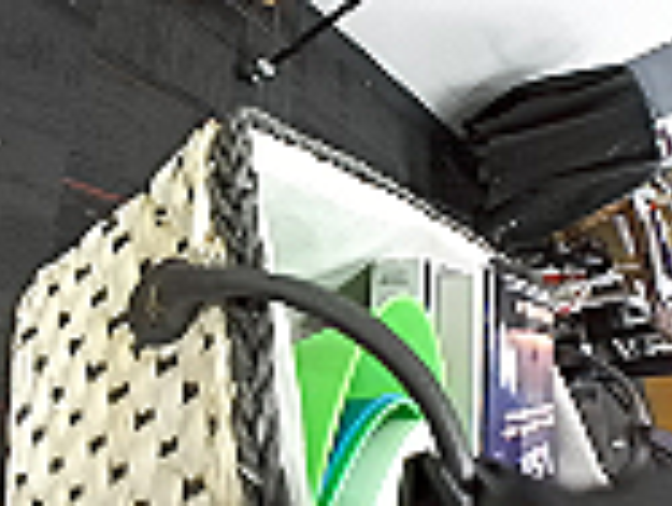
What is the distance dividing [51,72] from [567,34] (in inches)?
69.37

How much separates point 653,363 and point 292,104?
8.271ft

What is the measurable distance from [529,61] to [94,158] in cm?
170.8

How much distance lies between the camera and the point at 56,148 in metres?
1.007

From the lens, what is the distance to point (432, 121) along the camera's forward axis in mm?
2328

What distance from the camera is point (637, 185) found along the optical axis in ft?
4.912

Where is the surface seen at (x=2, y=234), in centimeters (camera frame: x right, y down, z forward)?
(-59.9, -3.3, 88.8)

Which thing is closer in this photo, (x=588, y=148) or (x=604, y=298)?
(x=588, y=148)

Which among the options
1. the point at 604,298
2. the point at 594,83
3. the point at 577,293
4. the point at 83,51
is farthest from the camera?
the point at 604,298

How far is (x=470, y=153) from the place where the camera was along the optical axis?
2532mm

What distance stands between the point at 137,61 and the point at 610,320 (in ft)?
10.741

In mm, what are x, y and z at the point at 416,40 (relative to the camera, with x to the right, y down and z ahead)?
(317, -831, 1895)

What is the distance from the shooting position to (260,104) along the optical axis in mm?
1525

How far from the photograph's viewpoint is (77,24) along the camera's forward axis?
1125mm

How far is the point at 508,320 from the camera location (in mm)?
402

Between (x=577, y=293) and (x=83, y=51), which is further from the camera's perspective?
(x=577, y=293)

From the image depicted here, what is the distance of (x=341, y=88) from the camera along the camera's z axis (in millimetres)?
1923
